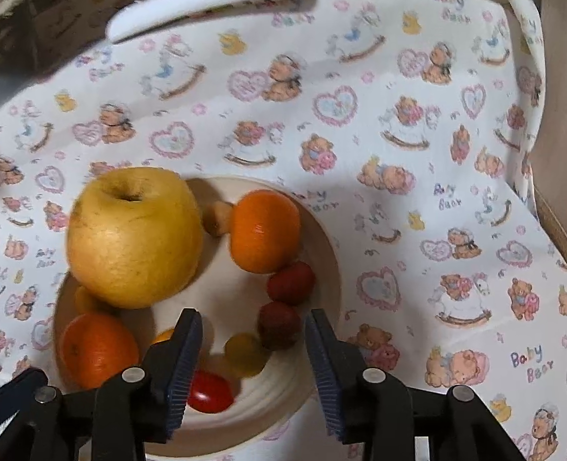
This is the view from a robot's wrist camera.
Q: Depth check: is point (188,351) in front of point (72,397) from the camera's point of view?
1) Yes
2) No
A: 2)
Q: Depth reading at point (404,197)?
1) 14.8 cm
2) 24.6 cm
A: 2)
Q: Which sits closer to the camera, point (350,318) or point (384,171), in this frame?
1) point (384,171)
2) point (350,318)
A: 2)
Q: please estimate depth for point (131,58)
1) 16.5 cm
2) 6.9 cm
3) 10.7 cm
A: 1)
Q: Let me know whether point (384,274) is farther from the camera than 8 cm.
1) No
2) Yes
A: 2)
